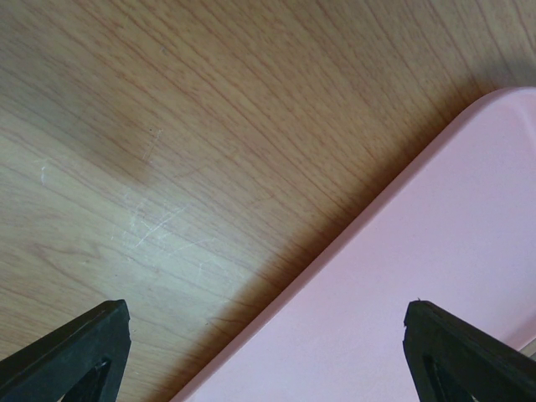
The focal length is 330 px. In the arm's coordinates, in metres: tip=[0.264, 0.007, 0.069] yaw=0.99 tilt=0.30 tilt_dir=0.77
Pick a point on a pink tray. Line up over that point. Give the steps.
Pink tray: at (445, 238)
Where the gripper would land: (229, 221)
Error right in the picture ≈ 0.121 m
Error up in the picture ≈ -0.032 m
Picture right, in the arm's axes = (cos(yaw), sin(yaw)) = (cos(0.99), sin(0.99)) = (0.549, 0.836)
Picture up, in the arm's axes = (-sin(yaw), cos(yaw)) = (-0.836, 0.549)
Move = error right · picture right + error up · picture up = 0.121 · (0.549, 0.836) + (-0.032) · (-0.836, 0.549) = (0.093, 0.084) m
Target = tip + move = (0.264, 0.007) + (0.093, 0.084) = (0.357, 0.091) m
Length of the move = √(0.093² + 0.084²) = 0.125 m
Lined up to begin with (within 0.02 m)? 0.125 ≥ 0.02, so no
